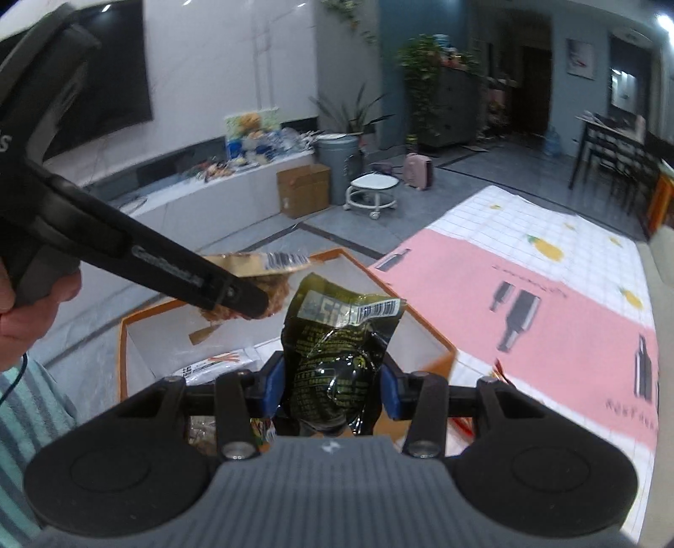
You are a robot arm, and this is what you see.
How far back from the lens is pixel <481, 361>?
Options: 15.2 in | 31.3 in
15.2 in
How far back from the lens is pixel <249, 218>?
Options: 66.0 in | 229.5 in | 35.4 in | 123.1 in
66.0 in
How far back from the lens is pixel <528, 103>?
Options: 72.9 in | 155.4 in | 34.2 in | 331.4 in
155.4 in
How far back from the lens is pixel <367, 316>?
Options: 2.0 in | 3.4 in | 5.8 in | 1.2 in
5.8 in
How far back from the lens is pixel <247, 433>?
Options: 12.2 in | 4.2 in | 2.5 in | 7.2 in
2.5 in
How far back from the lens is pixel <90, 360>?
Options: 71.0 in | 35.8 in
35.8 in
